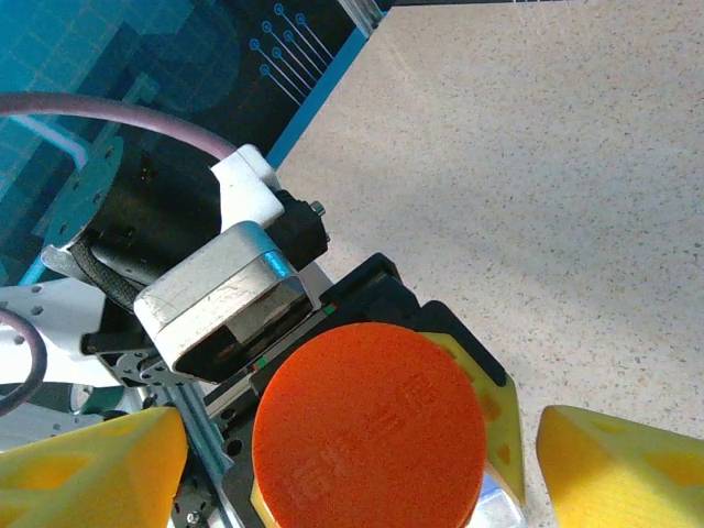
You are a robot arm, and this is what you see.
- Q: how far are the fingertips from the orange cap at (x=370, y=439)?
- Looks like 0.6 cm.
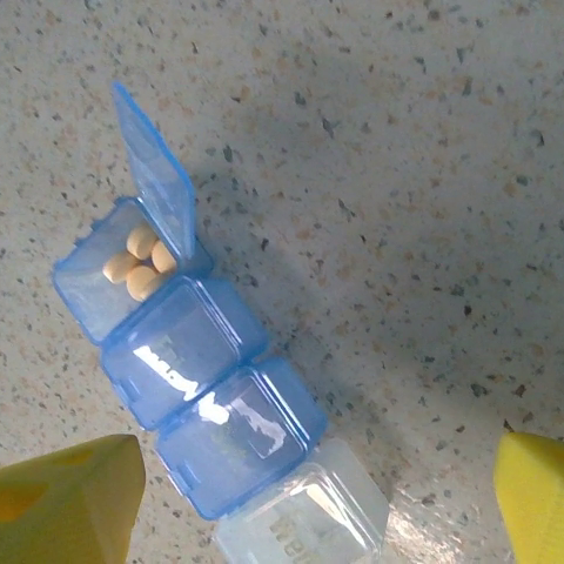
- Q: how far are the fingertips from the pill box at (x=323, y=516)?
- Looks like 3.6 cm.
